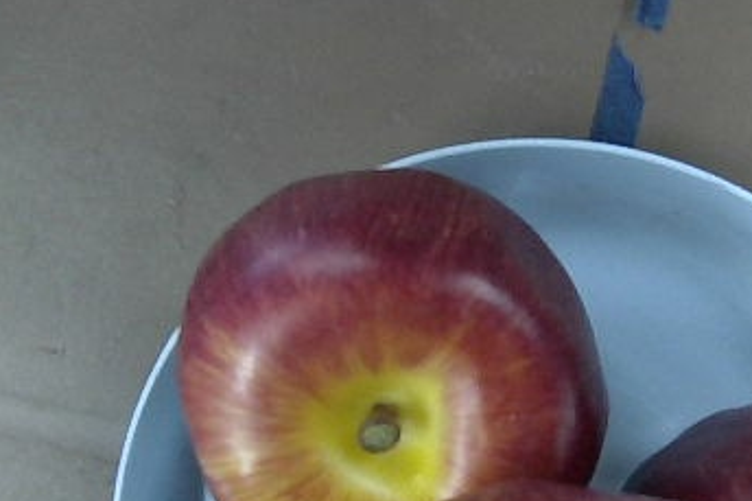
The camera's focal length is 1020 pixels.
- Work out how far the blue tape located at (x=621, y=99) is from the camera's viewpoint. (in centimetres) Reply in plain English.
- Maybe 21.6 cm.
